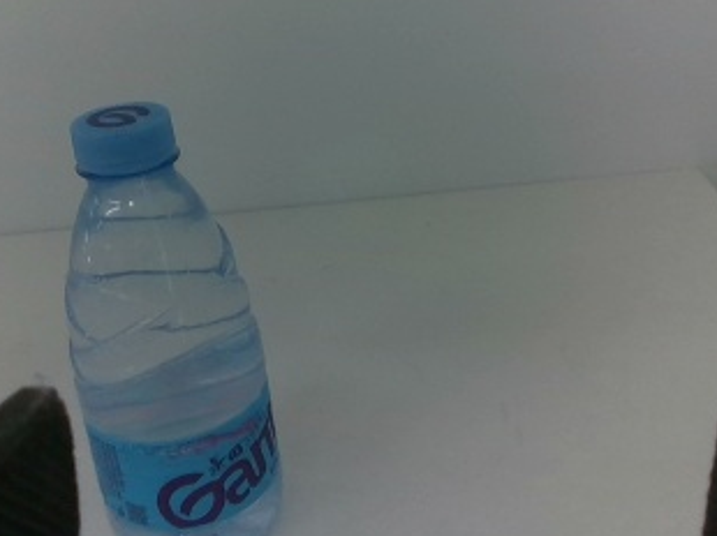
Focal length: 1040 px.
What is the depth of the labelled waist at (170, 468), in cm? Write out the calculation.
Real size ≈ 6.2 cm
Edges: (102, 487), (276, 440)
Size in the image = √((276 - 102)² + (487 - 440)²) = 180 px
Depth = focal length × real size / size in the image = 1040 × 6.2 / 180 = 35.8 cm
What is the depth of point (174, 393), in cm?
34.5
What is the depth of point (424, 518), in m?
0.384
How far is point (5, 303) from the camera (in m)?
0.583
